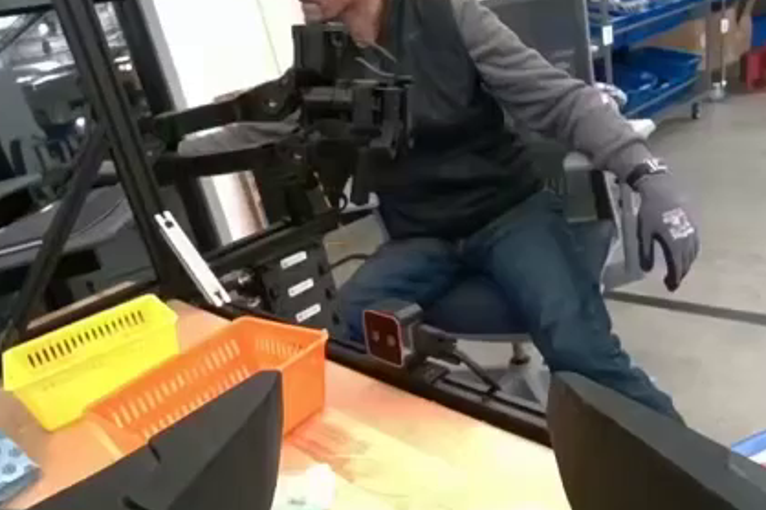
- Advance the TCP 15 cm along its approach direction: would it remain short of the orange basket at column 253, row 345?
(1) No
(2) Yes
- 2
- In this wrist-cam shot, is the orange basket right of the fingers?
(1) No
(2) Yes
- 1
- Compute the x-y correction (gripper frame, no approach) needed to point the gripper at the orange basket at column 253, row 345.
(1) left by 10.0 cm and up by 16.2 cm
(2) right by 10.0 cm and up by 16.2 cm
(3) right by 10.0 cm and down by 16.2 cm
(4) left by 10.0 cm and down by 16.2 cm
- 4
